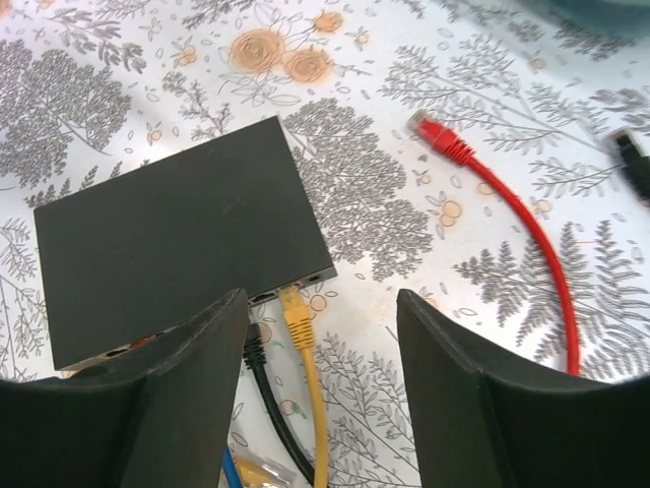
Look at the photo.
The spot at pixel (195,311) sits 210 millimeters from the camera.
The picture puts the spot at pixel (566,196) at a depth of 230 millimeters.
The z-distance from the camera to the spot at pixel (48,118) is 289 millimeters.
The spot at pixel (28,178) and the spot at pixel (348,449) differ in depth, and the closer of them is the spot at pixel (348,449).
